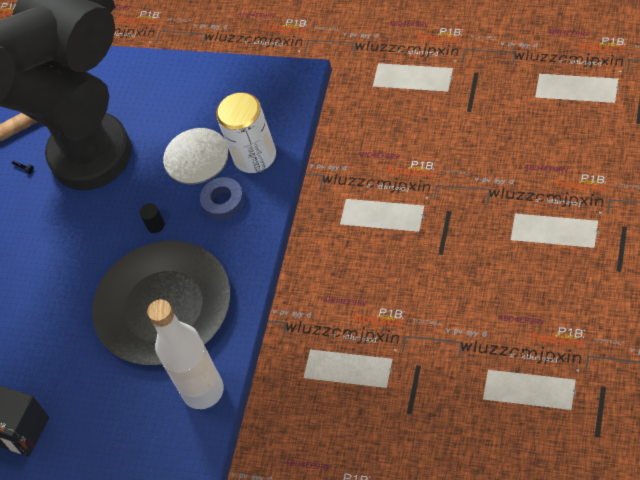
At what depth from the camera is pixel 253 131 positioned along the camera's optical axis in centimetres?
221.1

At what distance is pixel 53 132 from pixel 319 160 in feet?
3.770

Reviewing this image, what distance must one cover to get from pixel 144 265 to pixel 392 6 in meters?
1.478

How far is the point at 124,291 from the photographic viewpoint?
7.282 ft

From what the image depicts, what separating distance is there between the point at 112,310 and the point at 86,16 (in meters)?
0.420

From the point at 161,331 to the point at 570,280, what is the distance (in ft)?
4.377

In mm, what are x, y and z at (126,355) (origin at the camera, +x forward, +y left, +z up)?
(2153, 272, -162)

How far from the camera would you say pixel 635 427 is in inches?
113.87

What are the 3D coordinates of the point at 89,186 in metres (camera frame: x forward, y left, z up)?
(2.322, 0.349, 0.081)

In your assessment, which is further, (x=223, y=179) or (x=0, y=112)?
(x=0, y=112)

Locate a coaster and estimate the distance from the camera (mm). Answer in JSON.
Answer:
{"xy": [196, 156], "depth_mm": 2327}

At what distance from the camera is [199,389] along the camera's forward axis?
2058 millimetres

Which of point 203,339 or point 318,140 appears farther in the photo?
point 318,140

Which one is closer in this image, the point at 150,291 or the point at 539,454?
the point at 150,291

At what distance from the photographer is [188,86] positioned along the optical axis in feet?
7.893

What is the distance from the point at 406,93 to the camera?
3392mm

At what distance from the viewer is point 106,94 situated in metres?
2.234

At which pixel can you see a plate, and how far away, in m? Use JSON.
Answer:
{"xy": [150, 281], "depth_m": 2.224}

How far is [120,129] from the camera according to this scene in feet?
7.676
